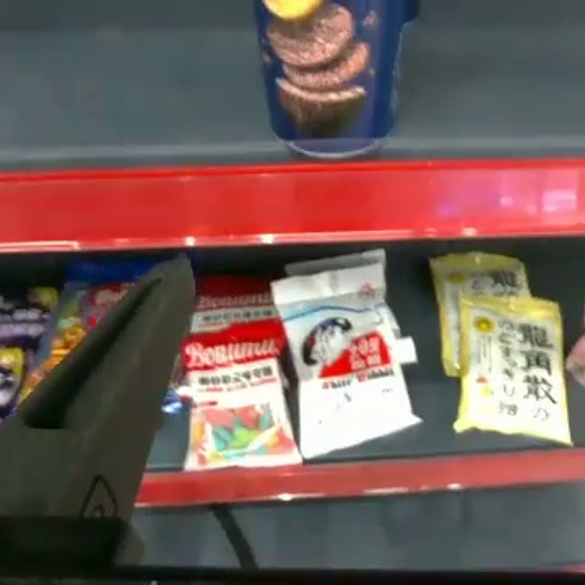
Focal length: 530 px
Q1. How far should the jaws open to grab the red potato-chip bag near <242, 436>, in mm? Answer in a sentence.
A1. The red potato-chip bag near <242, 436> measures 112 mm across.

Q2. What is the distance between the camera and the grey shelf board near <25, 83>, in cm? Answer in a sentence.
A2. Seen from the camera, the grey shelf board near <25, 83> lies at a depth of 30.6 cm.

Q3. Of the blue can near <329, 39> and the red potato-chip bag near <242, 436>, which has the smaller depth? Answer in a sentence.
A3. Between the blue can near <329, 39> and the red potato-chip bag near <242, 436>, the one more in the foreground is the blue can.

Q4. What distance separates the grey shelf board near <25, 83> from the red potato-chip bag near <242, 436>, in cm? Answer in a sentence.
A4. The actual distance between the grey shelf board near <25, 83> and the red potato-chip bag near <242, 436> is close to 41.5 cm.

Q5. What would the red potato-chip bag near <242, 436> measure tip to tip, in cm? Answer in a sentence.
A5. Measured along its longest side, the red potato-chip bag near <242, 436> is about 16.9 cm.

